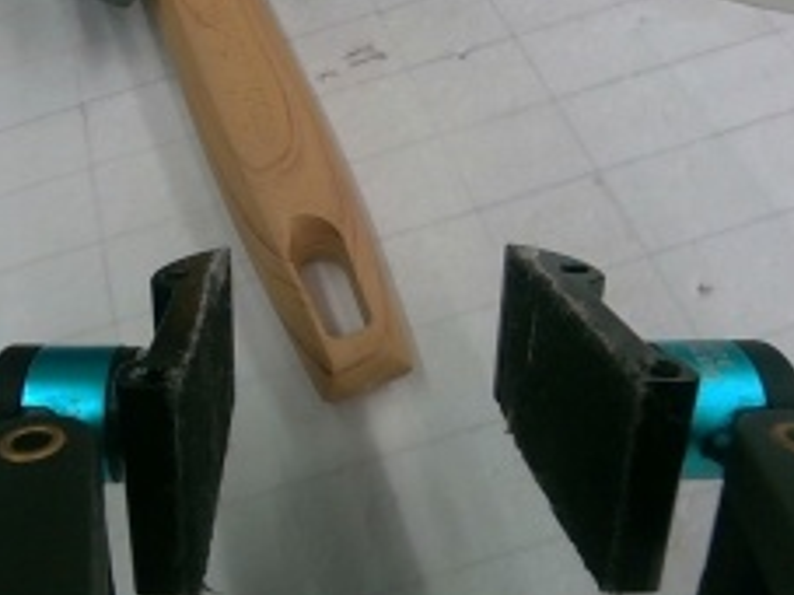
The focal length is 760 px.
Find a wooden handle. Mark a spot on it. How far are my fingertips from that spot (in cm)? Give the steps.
Where the fingertips would meet: pixel (350, 339), depth ≈ 11.2 cm
Wooden handle: pixel (260, 124), depth ≈ 13.6 cm
Ahead = object depth − fingertip depth = 13.6 − 11.2 = 2.4 cm
Right of the fingertips ≈ -1.4 cm
Down from the fingertips ≈ -3.7 cm
Distance = √(ahead² + right² + down²) = √(2.4² + (-1.4)² + (-3.7)²) = 4.6 cm
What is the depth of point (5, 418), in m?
0.074
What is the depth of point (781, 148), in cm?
13.5
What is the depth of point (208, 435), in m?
0.081
